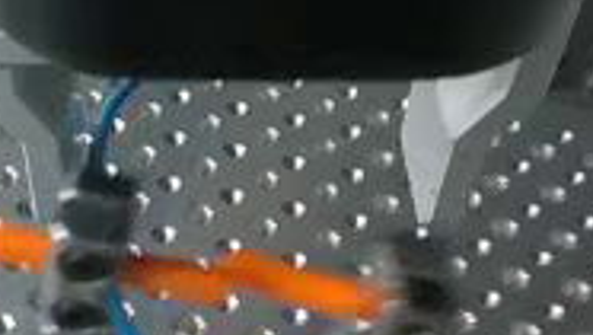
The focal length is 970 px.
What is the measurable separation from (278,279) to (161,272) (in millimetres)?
10

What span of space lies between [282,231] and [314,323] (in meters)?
0.03

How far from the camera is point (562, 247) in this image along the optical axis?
32.6 centimetres

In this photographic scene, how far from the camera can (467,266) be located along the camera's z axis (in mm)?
309

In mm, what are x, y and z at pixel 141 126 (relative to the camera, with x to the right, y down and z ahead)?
(-50, -13, 309)

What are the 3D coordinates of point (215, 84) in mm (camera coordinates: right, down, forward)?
(-28, -29, 334)

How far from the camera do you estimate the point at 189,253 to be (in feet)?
0.92

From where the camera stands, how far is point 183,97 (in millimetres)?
325

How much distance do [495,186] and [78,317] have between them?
0.28 metres

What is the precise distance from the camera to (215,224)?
29.0cm

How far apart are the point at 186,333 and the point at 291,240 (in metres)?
0.05

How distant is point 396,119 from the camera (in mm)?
346

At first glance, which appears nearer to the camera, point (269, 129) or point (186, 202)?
point (186, 202)

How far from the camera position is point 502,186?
13.44 inches

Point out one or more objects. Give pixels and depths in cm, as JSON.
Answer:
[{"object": "orange-tabbed fork clip", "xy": [192, 275], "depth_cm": 7.9}]

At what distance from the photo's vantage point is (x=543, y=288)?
31.2 cm
